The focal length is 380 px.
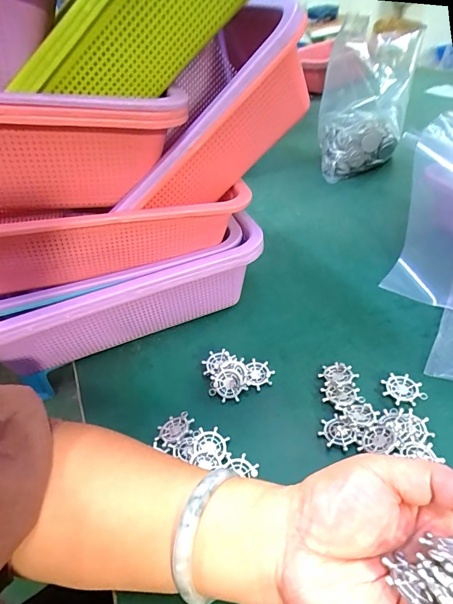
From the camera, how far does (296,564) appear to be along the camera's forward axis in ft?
0.579

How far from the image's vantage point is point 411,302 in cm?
41.2

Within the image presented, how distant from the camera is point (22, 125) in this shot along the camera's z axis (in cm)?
23.2

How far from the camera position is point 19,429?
235 millimetres

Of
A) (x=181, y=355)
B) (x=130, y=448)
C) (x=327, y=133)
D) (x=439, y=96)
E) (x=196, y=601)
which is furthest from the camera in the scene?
(x=439, y=96)

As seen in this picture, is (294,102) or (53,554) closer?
(53,554)

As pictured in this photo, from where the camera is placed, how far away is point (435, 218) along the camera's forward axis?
46.3 centimetres

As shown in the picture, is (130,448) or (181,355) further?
(181,355)

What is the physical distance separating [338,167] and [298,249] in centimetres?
25.8

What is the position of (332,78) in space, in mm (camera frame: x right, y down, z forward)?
(200, -423, 712)

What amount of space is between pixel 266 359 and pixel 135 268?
0.151 m

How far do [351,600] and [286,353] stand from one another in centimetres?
22.2

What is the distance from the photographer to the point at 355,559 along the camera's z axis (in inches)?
6.91

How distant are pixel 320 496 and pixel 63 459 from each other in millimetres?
153

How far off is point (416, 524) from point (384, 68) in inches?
30.63

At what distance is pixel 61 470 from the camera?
0.224 m

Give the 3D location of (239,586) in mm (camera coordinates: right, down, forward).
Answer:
(6, 142, 187)

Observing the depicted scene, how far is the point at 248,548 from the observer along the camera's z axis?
0.189 m

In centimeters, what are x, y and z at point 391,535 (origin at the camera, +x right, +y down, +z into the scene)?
(7.8, 11.0, 17.7)

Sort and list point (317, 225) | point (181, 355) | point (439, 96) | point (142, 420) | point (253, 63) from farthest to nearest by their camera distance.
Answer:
point (439, 96)
point (317, 225)
point (181, 355)
point (142, 420)
point (253, 63)

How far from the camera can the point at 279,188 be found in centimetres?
67.6

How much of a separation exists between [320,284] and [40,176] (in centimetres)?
32.0

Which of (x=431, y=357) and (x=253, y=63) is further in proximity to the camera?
(x=431, y=357)
